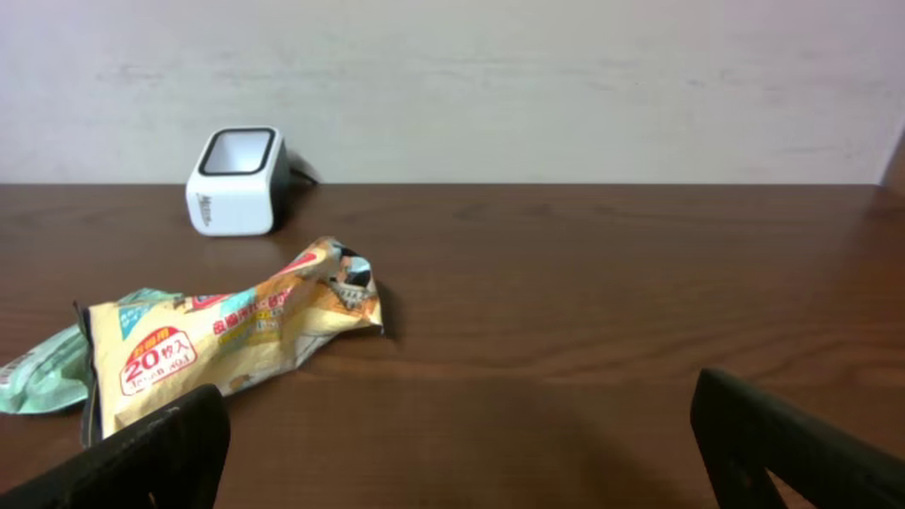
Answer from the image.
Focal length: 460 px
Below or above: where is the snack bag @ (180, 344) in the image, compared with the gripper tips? In the image, the snack bag @ (180, 344) is above the gripper tips.
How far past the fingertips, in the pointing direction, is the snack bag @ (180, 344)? 138 millimeters along the approach axis.
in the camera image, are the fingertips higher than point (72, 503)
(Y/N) Y.
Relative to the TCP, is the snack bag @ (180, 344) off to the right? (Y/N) N
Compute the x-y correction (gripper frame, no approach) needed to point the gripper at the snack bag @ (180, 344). It's 151 millimeters left and 81 millimeters down.
